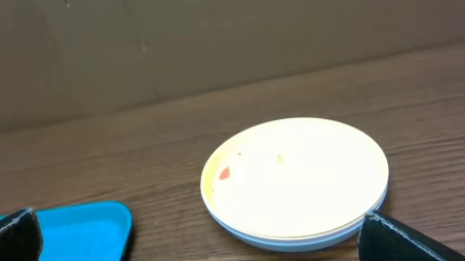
how do i move the hand so it points straight at the light blue plate at x=85, y=229, left/right and up/down
In inches, please. A rough figure will do. Digits only. Count left and down as positive.
Answer: [5, 8]
What's the distance from my viewpoint to the light blue plate at x=85, y=229 in inches? A rough figure will do. Digits only.
Answer: 15
